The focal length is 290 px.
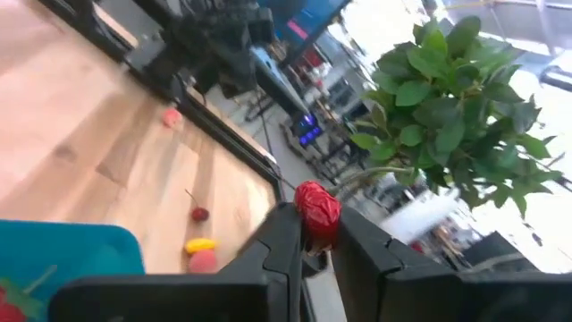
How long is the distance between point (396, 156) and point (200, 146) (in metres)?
0.396

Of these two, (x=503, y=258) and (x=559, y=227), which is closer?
(x=503, y=258)

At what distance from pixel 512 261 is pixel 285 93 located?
2.952m

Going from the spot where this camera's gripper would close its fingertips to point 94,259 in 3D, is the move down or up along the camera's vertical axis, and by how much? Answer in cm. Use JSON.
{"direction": "down", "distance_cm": 6.0}

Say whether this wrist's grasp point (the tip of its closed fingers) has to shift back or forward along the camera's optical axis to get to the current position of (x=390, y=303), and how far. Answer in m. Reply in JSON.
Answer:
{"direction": "back", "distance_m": 0.047}

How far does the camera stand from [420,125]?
29.0 centimetres

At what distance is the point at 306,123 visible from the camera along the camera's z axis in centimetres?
479.1

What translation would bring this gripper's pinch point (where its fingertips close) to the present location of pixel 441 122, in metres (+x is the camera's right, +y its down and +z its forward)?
(0.139, -0.057, 0.171)

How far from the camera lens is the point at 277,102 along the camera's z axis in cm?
116.1

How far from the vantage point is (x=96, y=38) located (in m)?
0.512

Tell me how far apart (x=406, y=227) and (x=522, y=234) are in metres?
1.767

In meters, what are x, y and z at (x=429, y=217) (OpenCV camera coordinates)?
(2.368, 0.923, 4.802)

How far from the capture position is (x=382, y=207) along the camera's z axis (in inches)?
208.54

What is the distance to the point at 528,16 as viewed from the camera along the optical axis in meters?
3.109

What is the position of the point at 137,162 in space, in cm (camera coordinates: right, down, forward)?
(-21.0, 0.0, 40.5)

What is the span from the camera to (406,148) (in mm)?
308

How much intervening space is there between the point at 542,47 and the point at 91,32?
167.90 inches

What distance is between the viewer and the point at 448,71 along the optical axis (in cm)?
27.2

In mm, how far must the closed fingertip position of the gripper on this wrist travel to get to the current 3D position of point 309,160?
4832

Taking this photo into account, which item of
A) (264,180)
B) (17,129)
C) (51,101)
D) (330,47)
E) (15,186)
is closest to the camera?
(15,186)

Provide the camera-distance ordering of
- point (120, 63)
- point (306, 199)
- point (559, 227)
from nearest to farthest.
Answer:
point (306, 199) < point (120, 63) < point (559, 227)

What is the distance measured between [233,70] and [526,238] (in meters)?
4.133

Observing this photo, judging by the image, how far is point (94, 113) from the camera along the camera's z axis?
399 mm

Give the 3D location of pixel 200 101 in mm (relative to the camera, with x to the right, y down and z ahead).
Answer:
(-207, -146, 695)

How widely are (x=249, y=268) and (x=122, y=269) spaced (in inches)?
8.73

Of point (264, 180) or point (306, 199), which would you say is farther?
point (264, 180)

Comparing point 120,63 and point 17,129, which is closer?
point 17,129
